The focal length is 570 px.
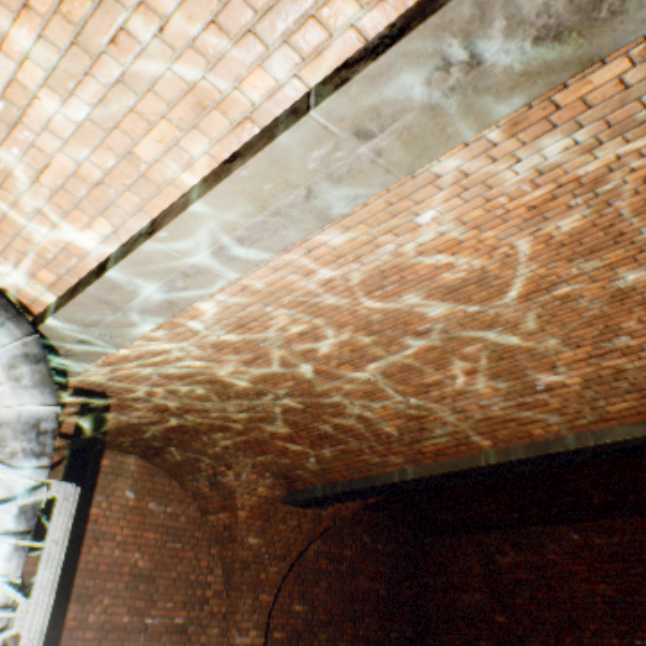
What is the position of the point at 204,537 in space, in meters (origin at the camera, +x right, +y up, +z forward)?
(-1.82, -3.18, 9.33)

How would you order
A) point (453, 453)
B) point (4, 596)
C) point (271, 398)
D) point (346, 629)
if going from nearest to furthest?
1. point (4, 596)
2. point (271, 398)
3. point (453, 453)
4. point (346, 629)

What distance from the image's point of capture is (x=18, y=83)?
2422 mm

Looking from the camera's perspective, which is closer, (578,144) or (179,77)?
(179,77)

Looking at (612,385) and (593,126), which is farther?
(612,385)

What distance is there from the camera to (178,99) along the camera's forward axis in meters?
2.35

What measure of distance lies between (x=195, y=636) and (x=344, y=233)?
7.62 m

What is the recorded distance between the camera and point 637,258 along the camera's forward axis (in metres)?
3.89

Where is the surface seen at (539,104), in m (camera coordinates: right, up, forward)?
(0.91, 0.93, 2.33)

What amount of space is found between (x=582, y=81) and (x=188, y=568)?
868 cm

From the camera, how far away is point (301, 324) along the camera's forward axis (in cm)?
470

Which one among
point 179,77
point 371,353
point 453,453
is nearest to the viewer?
point 179,77

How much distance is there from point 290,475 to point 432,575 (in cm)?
559

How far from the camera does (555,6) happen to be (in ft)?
5.64

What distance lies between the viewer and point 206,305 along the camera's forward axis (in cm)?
400

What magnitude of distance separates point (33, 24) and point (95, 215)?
43.6 inches

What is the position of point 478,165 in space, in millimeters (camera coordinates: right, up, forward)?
(759, 784, 2735)

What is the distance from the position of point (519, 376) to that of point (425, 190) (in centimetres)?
318

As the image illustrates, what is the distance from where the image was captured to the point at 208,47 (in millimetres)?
2125

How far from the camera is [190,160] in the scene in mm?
2622

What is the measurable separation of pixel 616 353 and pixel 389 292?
2188 mm

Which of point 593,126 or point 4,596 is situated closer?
point 593,126

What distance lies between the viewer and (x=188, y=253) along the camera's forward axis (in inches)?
120
